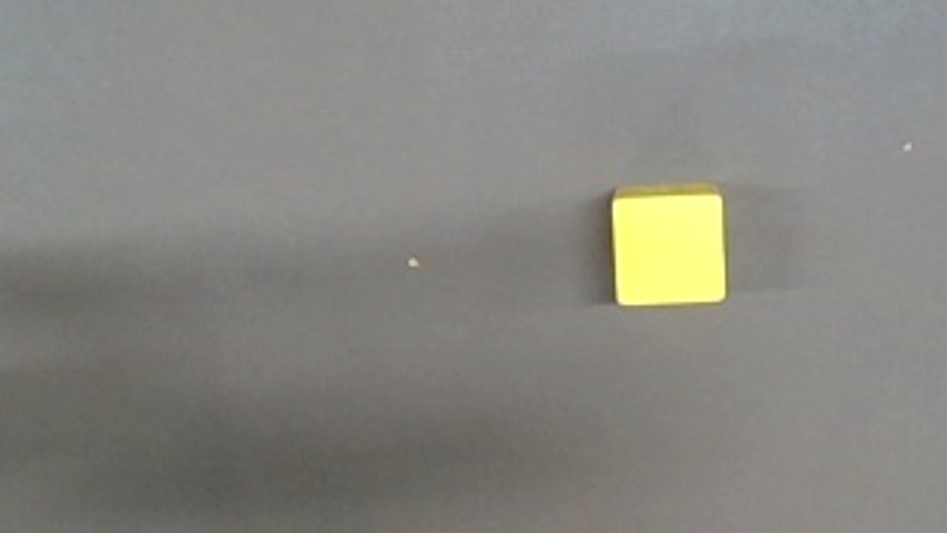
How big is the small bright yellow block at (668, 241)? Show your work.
Physical size ≈ 5.2 cm
Edge pixels: (667, 188), (671, 304)
Apparent size = √((671 − 667)² + (304 − 188)²) = 116 px
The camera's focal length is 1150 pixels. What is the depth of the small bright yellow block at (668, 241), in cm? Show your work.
Distance = focal length × physical size / apparent size = 1150 × 5.2 / 116 = 51.6 cm
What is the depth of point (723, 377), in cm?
58.0
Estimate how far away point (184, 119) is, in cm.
56.1
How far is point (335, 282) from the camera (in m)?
0.578
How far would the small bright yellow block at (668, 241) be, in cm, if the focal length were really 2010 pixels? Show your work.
Distance = focal length × physical size / apparent size = 2010 × 5.2 / 116 = 90.1 cm
